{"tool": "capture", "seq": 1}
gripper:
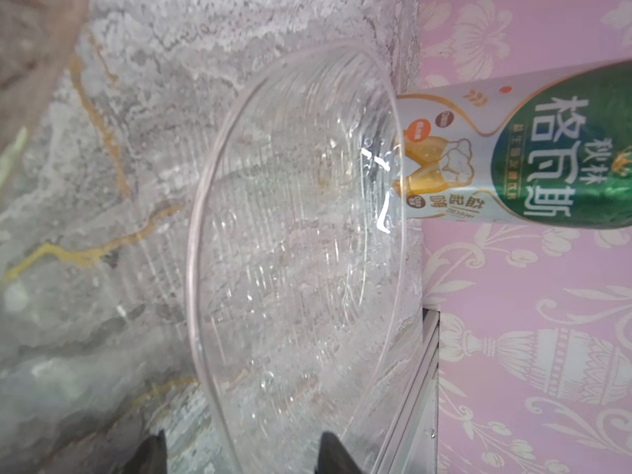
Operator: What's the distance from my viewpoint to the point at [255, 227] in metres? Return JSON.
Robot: {"result_m": 0.122}
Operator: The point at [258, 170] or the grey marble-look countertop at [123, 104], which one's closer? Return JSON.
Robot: {"result": "grey marble-look countertop at [123, 104]"}
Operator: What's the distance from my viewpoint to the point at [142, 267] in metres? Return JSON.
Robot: {"result_m": 0.083}
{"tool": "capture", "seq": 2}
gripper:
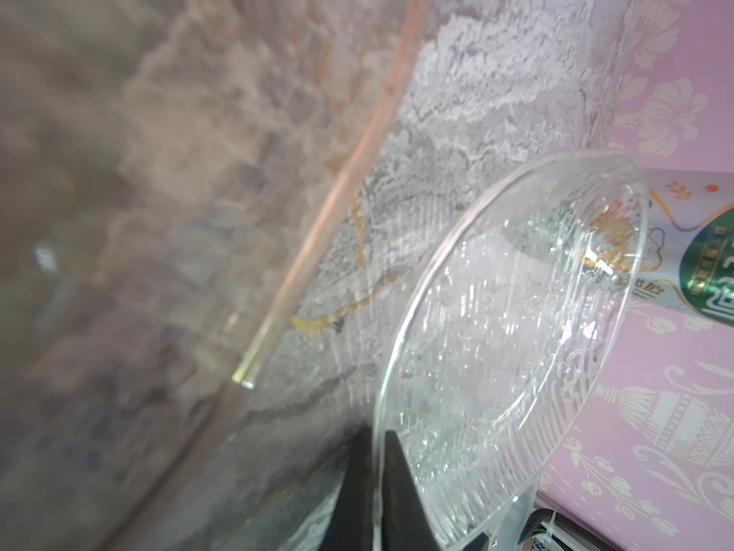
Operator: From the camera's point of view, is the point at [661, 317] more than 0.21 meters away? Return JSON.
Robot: {"result": true}
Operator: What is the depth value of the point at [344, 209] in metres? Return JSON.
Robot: {"result_m": 0.066}
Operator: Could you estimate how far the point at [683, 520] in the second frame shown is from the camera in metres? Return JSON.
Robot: {"result_m": 0.348}
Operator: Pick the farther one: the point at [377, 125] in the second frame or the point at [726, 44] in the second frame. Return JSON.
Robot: {"result": "point at [726, 44] in the second frame"}
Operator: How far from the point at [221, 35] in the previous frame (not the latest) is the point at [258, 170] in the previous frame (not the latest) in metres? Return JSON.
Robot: {"result_m": 0.039}
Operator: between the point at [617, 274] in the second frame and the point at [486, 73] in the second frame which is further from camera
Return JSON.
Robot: {"result": "point at [617, 274] in the second frame"}
